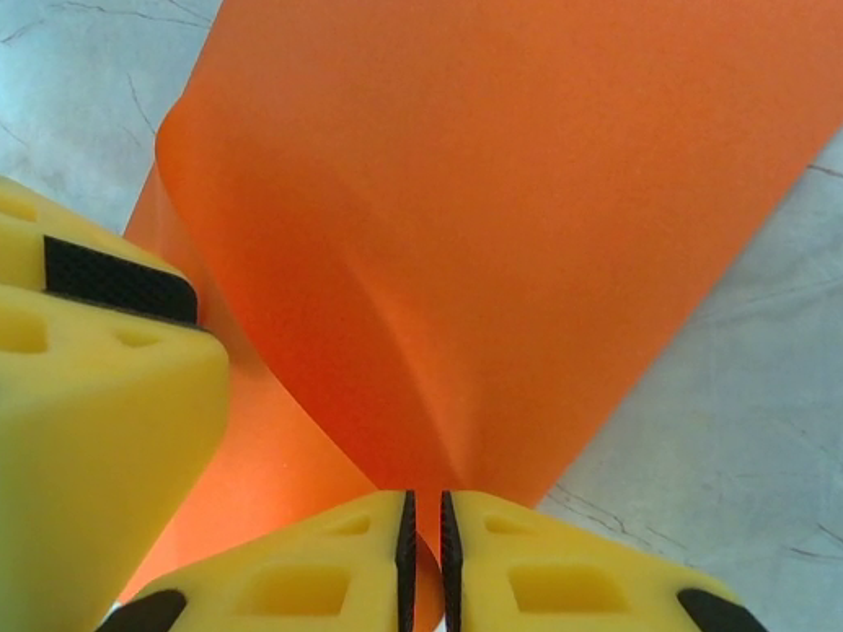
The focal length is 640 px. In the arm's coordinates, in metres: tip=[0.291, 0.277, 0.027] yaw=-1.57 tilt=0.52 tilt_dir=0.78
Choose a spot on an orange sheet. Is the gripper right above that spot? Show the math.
Orange sheet: pixel (481, 129)
Going straight down, the gripper lands at: (459, 485)
Error right in the image ~ 0.003 m
Error up in the image ~ 0.058 m
Image right, in the arm's axes = (cos(yaw), sin(yaw)) = (cos(-1.57), sin(-1.57)) = (0.001, -1.000)
Image up, in the arm's axes = (-sin(yaw), cos(yaw)) = (1.000, 0.001)
Move = error right * image right + error up * image up = 0.003 * (0.001, -1.000) + 0.058 * (1.000, 0.001) = (0.058, -0.003) m
Target = tip + move = (0.291, 0.277) + (0.058, -0.003) = (0.349, 0.274) m
Distance to move = sqrt(0.058**2 + (-0.003)**2) = 0.058 m
Lined up (within 0.02 m)? 0.058 >= 0.02, so no
